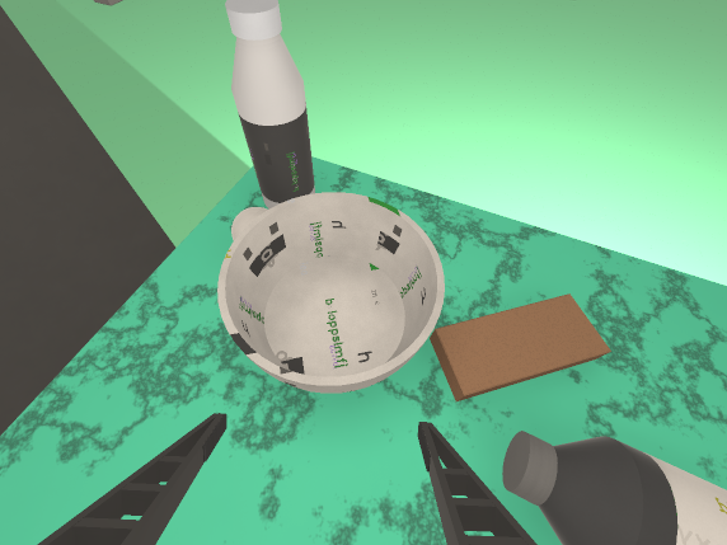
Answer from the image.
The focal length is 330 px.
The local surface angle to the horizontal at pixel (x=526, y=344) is 0°.
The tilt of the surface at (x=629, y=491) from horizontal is 36°.
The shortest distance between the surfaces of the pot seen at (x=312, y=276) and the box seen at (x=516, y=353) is 0.5 in.
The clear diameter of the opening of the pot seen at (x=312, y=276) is 4.8 in.
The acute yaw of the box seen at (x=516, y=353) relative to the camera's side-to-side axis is 16°.
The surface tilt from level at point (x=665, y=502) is 9°.
